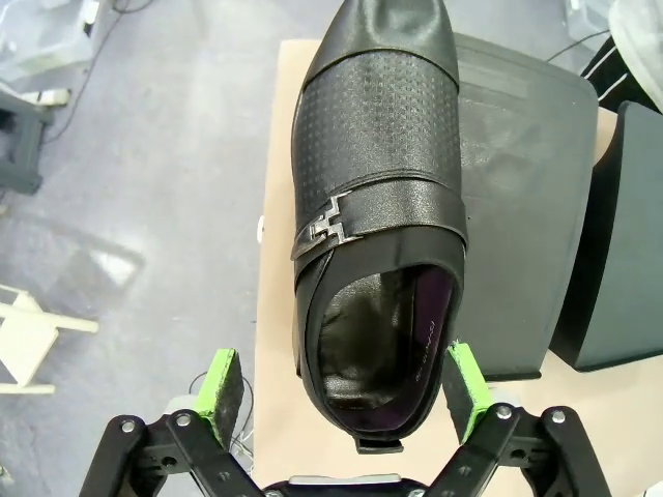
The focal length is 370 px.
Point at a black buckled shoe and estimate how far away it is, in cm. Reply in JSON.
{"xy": [380, 240], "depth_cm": 14.9}
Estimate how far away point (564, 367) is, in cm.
35.2
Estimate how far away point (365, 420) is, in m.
0.19
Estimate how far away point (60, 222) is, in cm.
109.7
